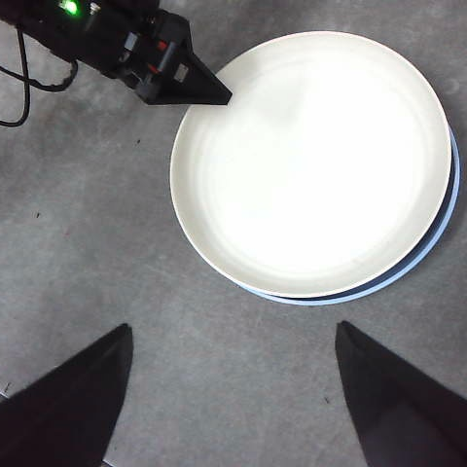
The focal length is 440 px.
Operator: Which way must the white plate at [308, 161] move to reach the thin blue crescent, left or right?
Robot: right
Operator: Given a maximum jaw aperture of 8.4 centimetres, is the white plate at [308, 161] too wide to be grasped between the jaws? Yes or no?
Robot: yes
